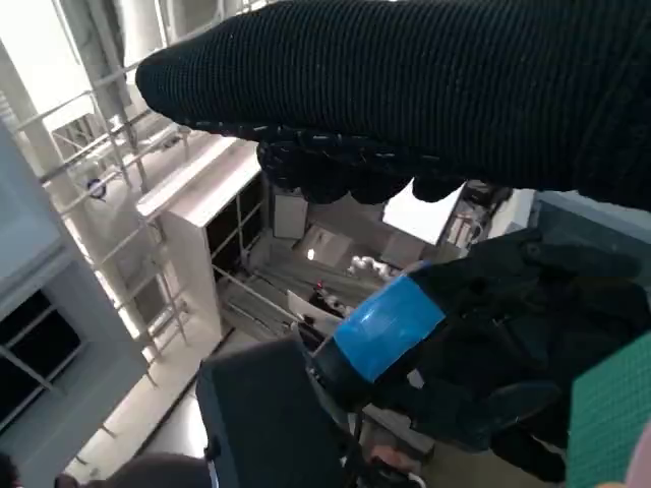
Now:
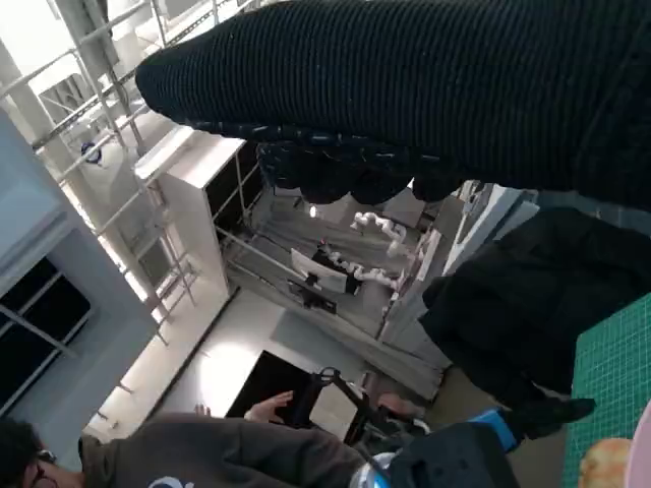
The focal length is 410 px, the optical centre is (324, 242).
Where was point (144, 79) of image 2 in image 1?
on the gripper
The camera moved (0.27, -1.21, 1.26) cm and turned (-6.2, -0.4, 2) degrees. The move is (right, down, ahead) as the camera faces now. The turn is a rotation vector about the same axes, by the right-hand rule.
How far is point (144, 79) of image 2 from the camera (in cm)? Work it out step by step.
In image 1: it moves with the camera, so can't triangulate
Depth by eye ~ 8.2 cm
